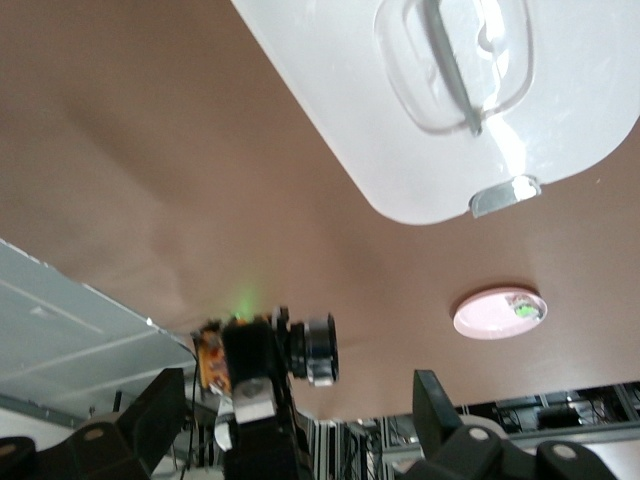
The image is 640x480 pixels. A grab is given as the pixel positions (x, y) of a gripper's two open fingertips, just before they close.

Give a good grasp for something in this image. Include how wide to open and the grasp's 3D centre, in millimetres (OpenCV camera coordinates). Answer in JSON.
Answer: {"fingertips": [[443, 128], [501, 102]], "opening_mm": 46, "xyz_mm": [117, -102, 305]}

